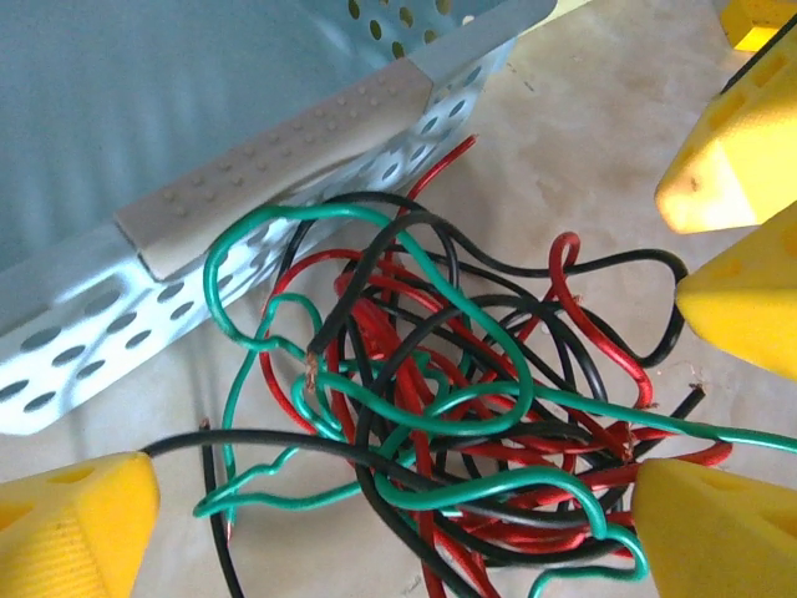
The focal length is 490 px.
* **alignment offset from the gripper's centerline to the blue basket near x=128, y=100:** 111 millimeters left, 59 millimeters up
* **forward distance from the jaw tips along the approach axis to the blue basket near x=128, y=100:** 148 millimeters
